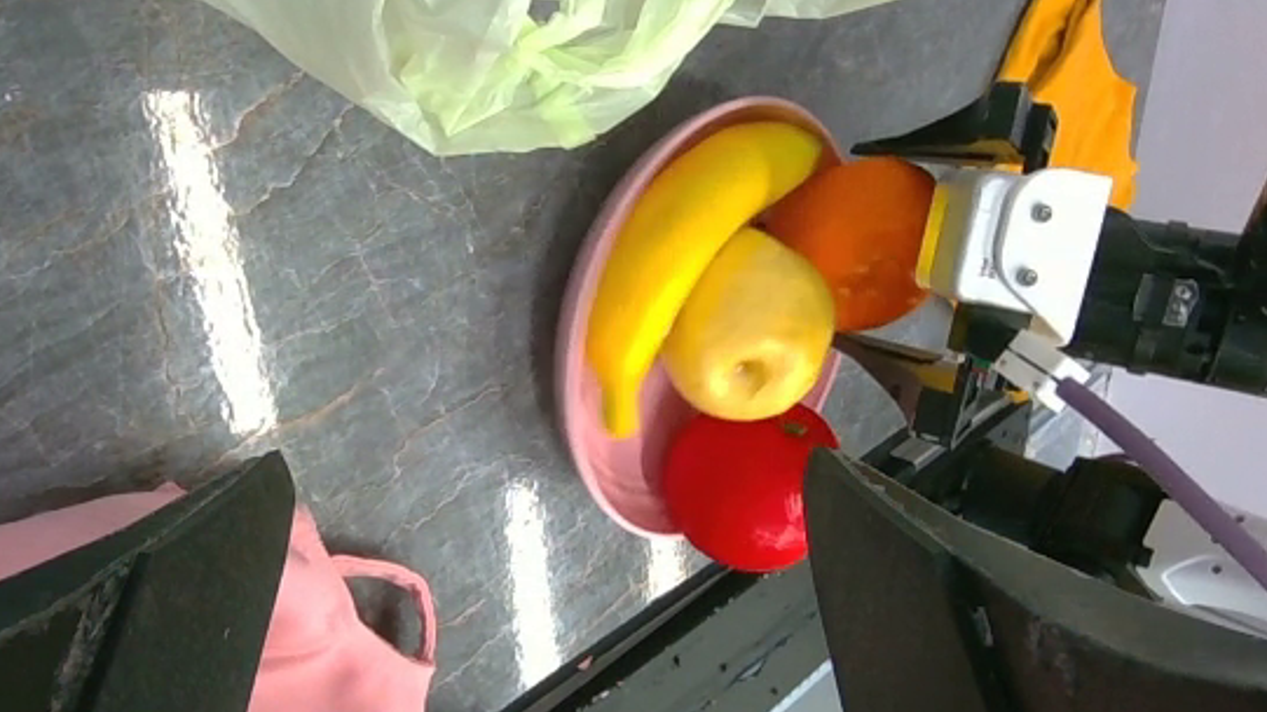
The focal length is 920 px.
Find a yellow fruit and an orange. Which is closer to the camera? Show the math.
Yellow fruit: pixel (745, 347), depth ≈ 35.2 cm
Orange: pixel (855, 218), depth ≈ 39.4 cm
Depths: 35.2 < 39.4
Closer: yellow fruit
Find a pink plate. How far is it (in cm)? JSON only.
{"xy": [621, 469], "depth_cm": 40.7}
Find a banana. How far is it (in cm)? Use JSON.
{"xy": [710, 190], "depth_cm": 36.0}
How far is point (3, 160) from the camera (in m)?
0.228
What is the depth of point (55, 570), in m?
0.095
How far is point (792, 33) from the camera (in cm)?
42.0
